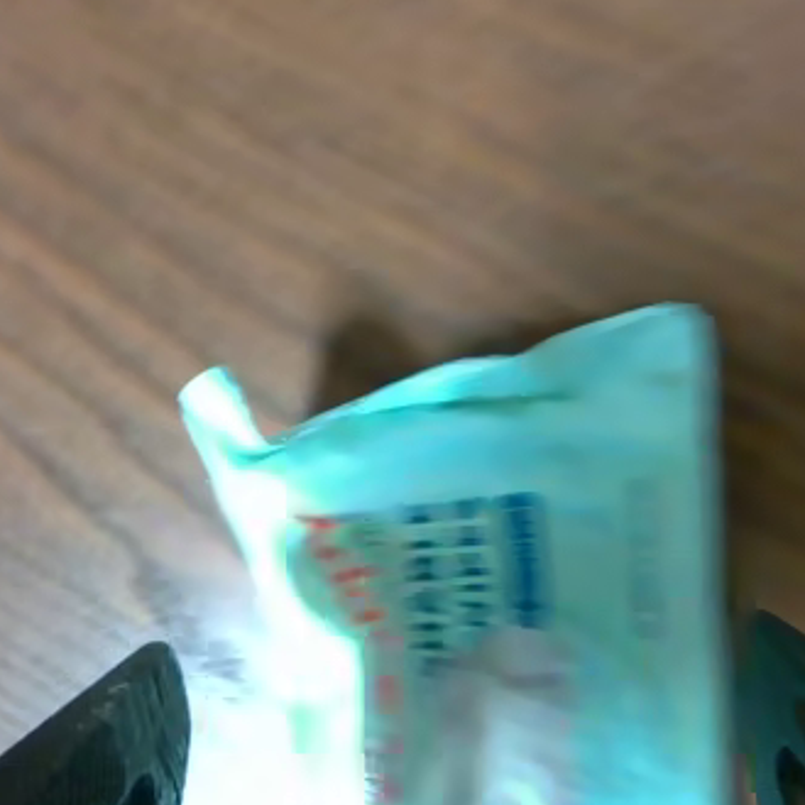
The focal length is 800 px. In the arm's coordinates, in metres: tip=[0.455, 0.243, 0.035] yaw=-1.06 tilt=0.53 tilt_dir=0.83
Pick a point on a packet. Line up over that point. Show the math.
Packet: pixel (493, 559)
Spot straight below the gripper: (459, 660)
Error right in the picture ≈ 0.005 m
Error up in the picture ≈ 0.015 m
Picture right, in the arm's axes = (cos(yaw), sin(yaw)) = (cos(-1.06), sin(-1.06)) = (0.489, -0.872)
Picture up, in the arm's axes = (-sin(yaw), cos(yaw)) = (0.872, 0.489)
Move = error right * picture right + error up * picture up = 0.005 * (0.489, -0.872) + 0.015 * (0.872, 0.489) = (0.016, 0.003) m
New position = tip + move = (0.455, 0.243) + (0.016, 0.003) = (0.471, 0.246) m
Distance to move = sqrt(0.016^2 + 0.003^2) = 0.016 m
Lined up before the move (within 0.02 m)? 0.016 < 0.02, so yes
